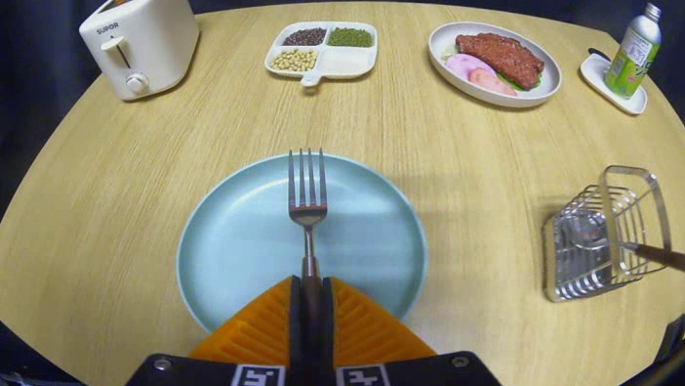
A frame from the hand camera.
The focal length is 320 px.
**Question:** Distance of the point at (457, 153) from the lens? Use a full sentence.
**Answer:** From the lens, the point at (457, 153) is about 32.5 cm away.

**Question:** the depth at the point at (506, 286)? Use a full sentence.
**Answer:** In this image, the depth of the point at (506, 286) is roughly 24.5 cm.

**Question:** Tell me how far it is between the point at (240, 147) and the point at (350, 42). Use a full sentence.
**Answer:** The 3D distance between the point at (240, 147) and the point at (350, 42) comes to 24.7 cm.

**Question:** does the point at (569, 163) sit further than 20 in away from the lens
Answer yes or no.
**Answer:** No.

